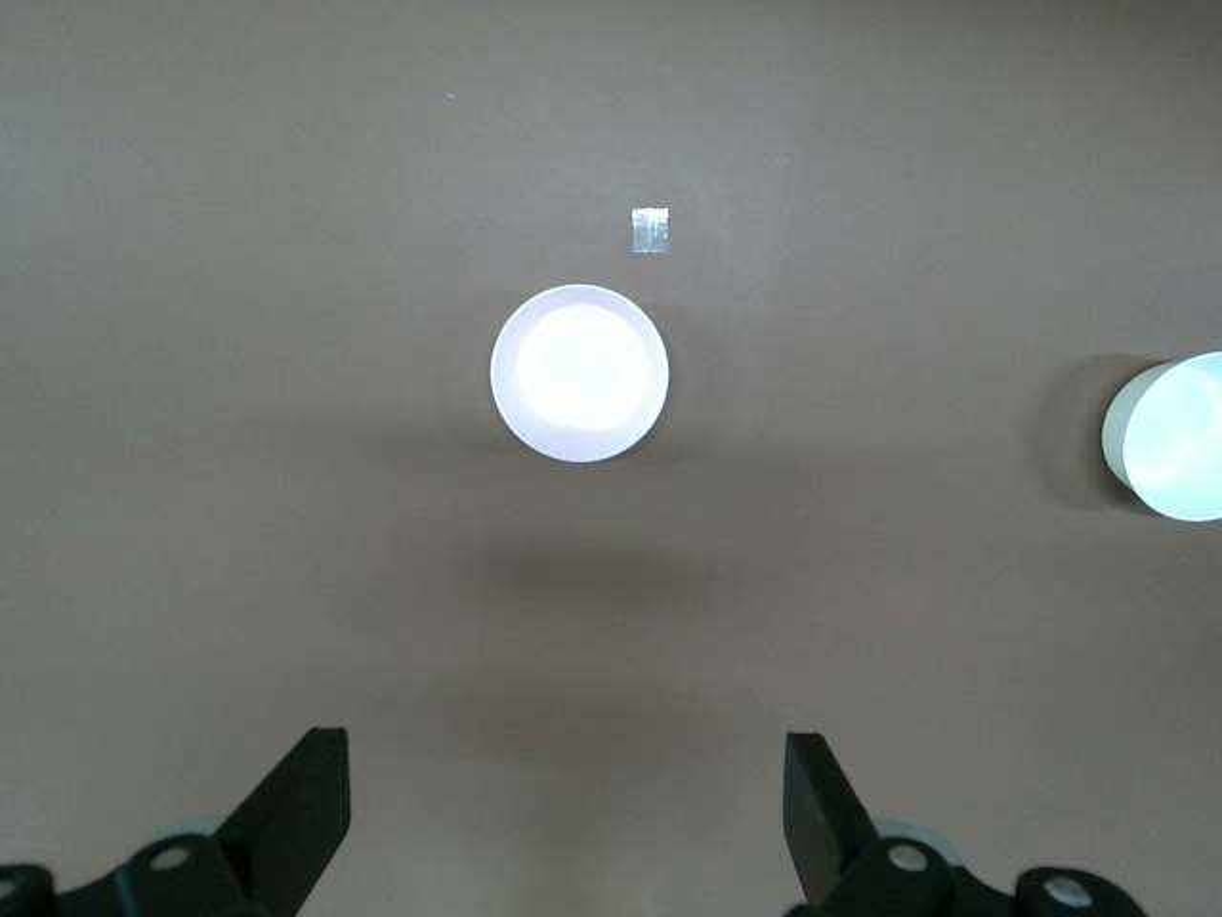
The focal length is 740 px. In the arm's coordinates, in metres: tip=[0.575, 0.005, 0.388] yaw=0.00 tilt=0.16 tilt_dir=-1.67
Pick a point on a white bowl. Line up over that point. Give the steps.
White bowl: at (579, 354)
Where the gripper would land: (610, 423)
Offset right in the picture ~ -0.021 m
Offset up in the picture ~ 0.050 m
Picture right, in the arm's axes = (cos(yaw), sin(yaw)) = (cos(0.00), sin(0.00)) = (1.000, 0.000)
Picture up, in the arm's axes = (-sin(yaw), cos(yaw)) = (0.000, 1.000)
Move = offset right * picture right + offset up * picture up = -0.021 * (1.000, 0.000) + 0.050 * (0.000, 1.000) = (-0.021, 0.050) m
Target = tip + move = (0.575, 0.005) + (-0.021, 0.050) = (0.554, 0.055) m
Distance to move = sqrt((-0.021)**2 + 0.050**2) = 0.054 m
Lined up before moving (within 0.02 m)? 0.054 >= 0.02, so no
